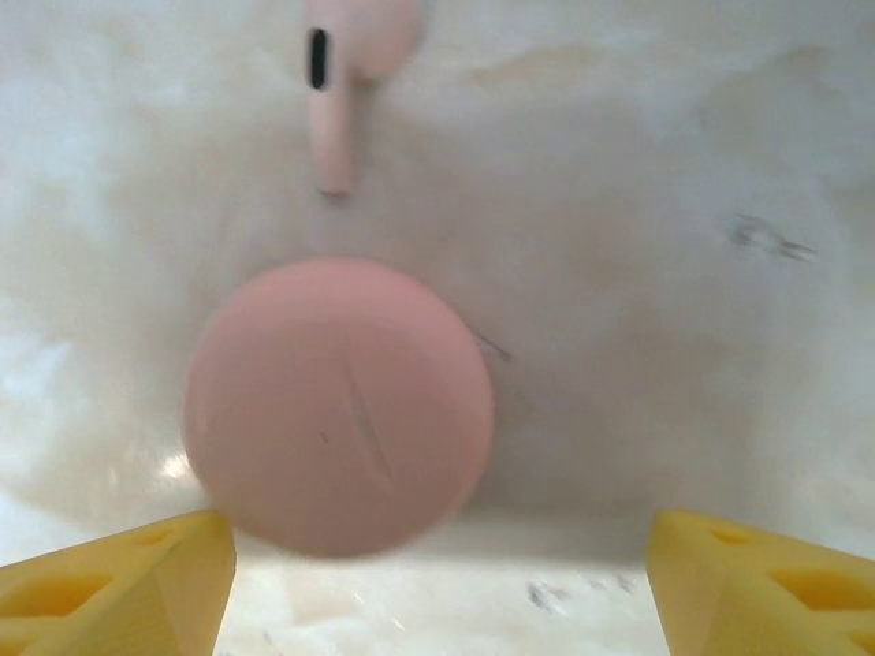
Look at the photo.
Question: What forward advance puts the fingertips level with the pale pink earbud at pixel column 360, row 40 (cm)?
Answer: About 1.9 centimeters.

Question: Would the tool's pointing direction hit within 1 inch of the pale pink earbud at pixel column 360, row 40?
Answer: No

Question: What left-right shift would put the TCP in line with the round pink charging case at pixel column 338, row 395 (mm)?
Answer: 15 millimeters left, approximately.

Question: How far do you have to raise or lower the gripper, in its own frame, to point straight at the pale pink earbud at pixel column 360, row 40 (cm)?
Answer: You'd move 7.7 centimeters up.

